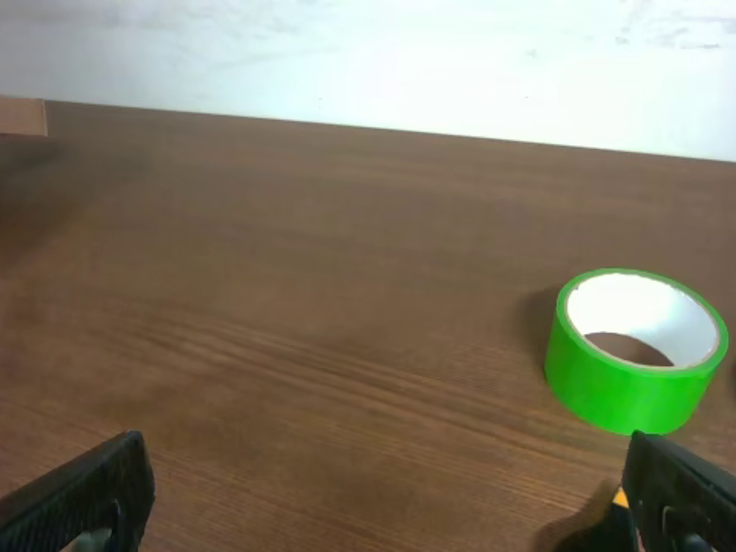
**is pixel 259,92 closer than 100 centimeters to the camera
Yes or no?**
yes

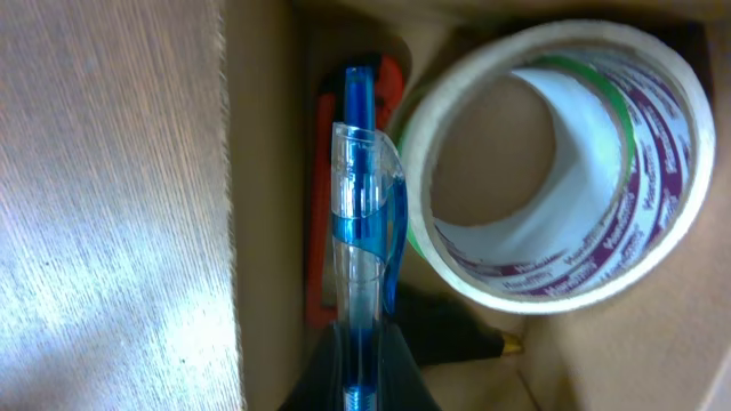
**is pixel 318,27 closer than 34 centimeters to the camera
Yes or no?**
yes

